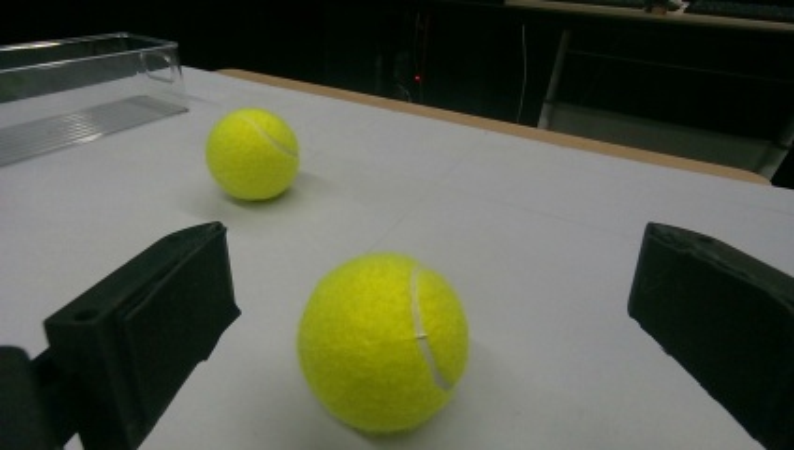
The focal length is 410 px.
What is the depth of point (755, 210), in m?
0.32
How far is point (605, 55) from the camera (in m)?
1.43
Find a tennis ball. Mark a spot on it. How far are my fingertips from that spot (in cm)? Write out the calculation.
Where the fingertips would meet: at (428, 248), depth: about 11.2 cm
Tennis ball: at (384, 327), depth: about 13.1 cm
Ahead = object depth - fingertip depth = 13.1 - 11.2 = 1.9 cm
Right of the fingertips: about -1.2 cm
Down from the fingertips: about 2.6 cm
Total distance = sqrt(ahead^2 + right^2 + down^2) = sqrt(1.9^2 + (-1.2)^2 + 2.6^2) = 3.4 cm
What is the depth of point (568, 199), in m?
0.33
